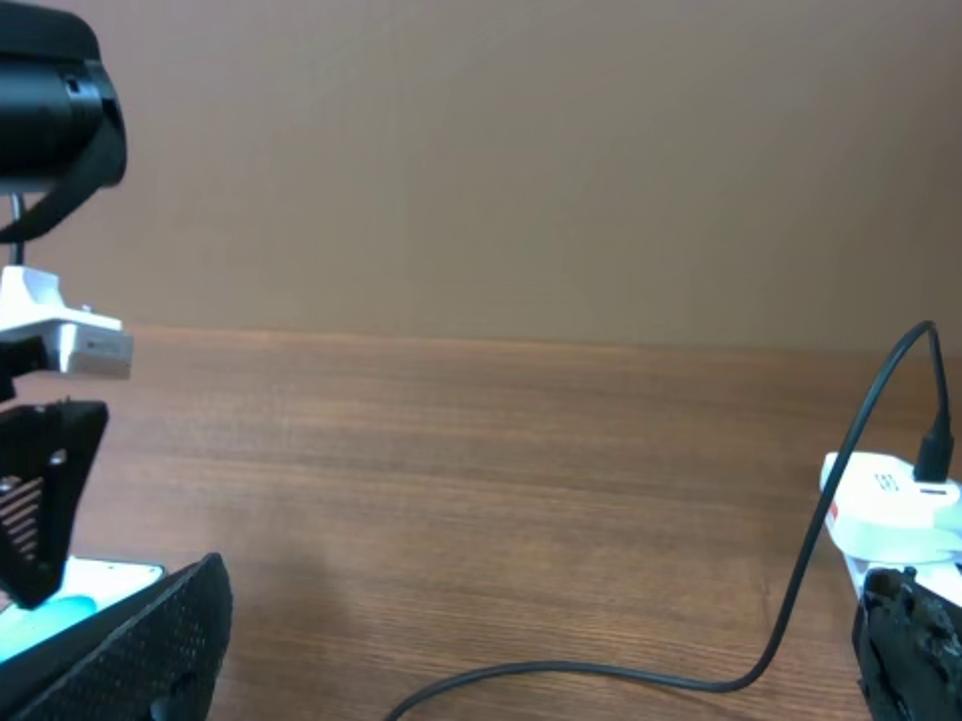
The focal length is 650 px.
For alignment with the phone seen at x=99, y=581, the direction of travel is left.
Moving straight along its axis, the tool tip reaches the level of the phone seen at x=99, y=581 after 8 inches.
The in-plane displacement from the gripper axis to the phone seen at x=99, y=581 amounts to 10 inches to the left and 7 inches down.
